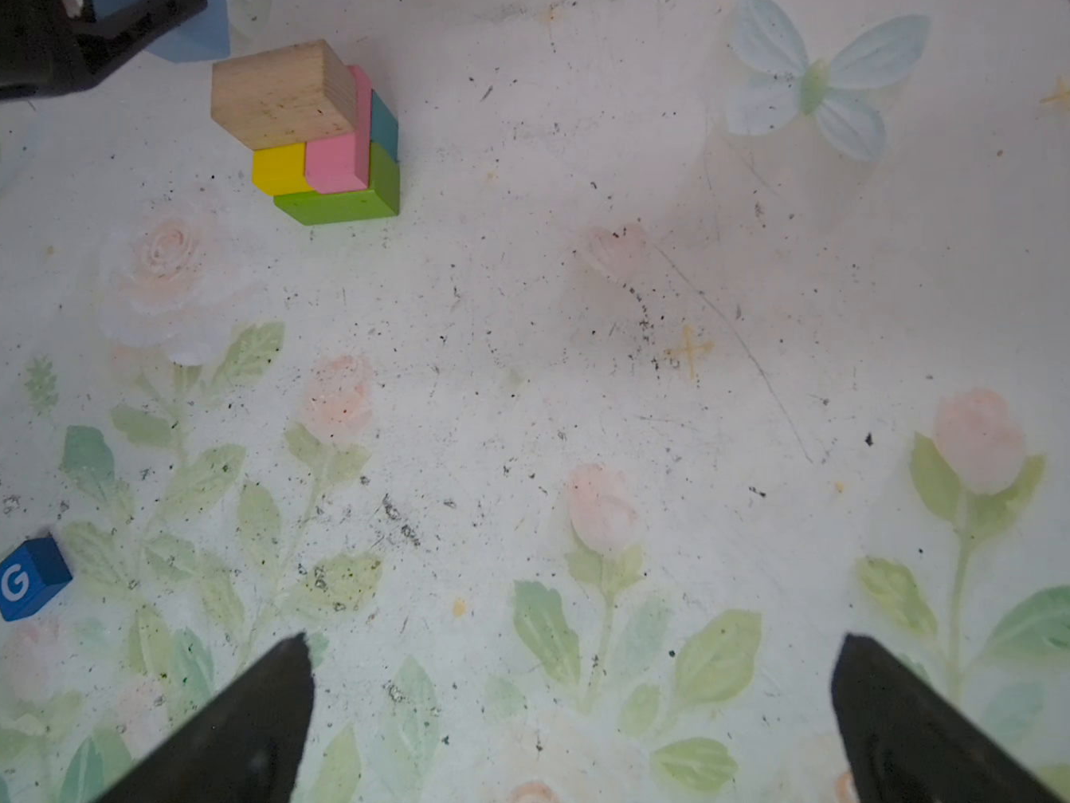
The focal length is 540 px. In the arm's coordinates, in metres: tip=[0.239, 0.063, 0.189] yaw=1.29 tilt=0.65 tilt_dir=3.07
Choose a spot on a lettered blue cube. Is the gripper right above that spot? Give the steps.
Lettered blue cube: pixel (28, 580)
Where the gripper would land: (625, 531)
Offset right in the image ≈ -0.332 m
Offset up in the image ≈ -0.027 m
Image right, in the arm's axes = (cos(yaw), sin(yaw)) = (cos(1.29), sin(1.29)) = (0.277, 0.961)
Image up, in the arm's axes = (-sin(yaw), cos(yaw)) = (-0.961, 0.277)
Move = offset right × image right + offset up × image up = -0.332 × (0.277, 0.961) + (-0.027) × (-0.961, 0.277) = (-0.066, -0.327) m
Target = tip + move = (0.239, 0.063) + (-0.066, -0.327) = (0.173, -0.264) m
Length of the move = √((-0.066)² + (-0.327)²) = 0.334 m
Lined up (within 0.02 m)? 0.334 ≥ 0.02, so no
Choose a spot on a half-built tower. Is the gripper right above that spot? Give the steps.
Half-built tower: pixel (312, 129)
Where the gripper would land: (625, 531)
Offset right in the image ≈ -0.152 m
Offset up in the image ≈ 0.188 m
Image right, in the arm's axes = (cos(yaw), sin(yaw)) = (cos(1.29), sin(1.29)) = (0.277, 0.961)
Image up, in the arm's axes = (-sin(yaw), cos(yaw)) = (-0.961, 0.277)
Move = offset right × image right + offset up × image up = -0.152 × (0.277, 0.961) + 0.188 × (-0.961, 0.277) = (-0.223, -0.094) m
Target = tip + move = (0.239, 0.063) + (-0.223, -0.094) = (0.016, -0.031) m
Length of the move = √((-0.223)² + (-0.094)²) = 0.242 m
Lined up (within 0.02 m)? 0.242 ≥ 0.02, so no
